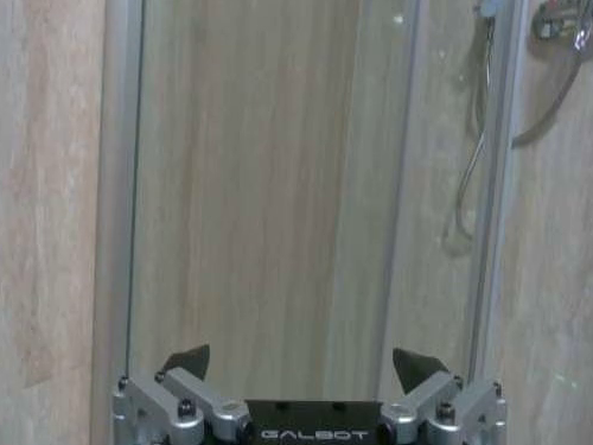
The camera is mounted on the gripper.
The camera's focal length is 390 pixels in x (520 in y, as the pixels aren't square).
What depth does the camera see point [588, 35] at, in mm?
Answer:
915
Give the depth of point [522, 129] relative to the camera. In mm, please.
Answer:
908
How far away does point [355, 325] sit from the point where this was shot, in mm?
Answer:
1134
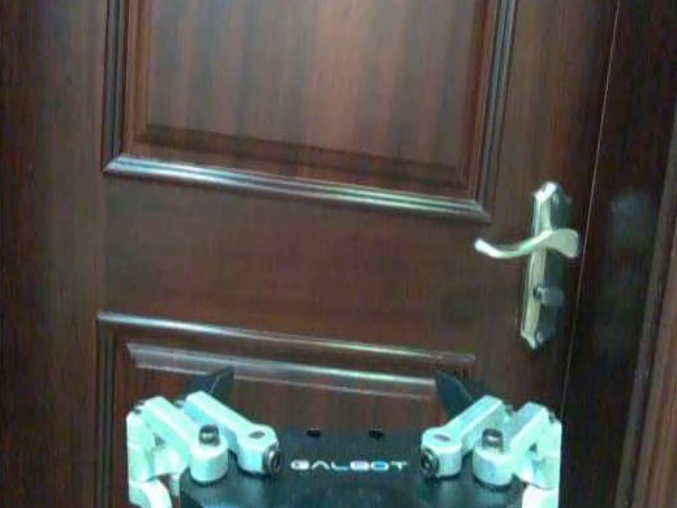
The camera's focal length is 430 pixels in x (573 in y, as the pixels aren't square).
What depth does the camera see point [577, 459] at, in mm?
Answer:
480
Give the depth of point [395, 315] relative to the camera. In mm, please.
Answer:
490
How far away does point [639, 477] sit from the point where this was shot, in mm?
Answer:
420
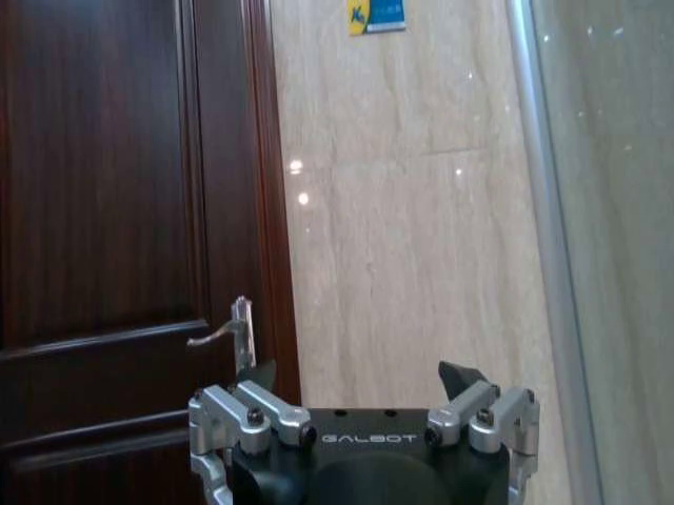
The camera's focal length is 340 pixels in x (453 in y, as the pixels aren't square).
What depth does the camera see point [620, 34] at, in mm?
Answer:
678
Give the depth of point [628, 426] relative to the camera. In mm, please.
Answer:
616
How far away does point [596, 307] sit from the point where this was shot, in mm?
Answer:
637
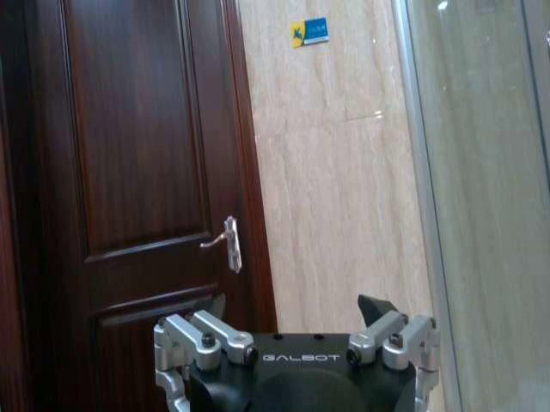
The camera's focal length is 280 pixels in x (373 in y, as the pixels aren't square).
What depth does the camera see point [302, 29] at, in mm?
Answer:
883
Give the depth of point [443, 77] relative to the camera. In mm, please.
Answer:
807
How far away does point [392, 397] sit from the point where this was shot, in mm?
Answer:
112
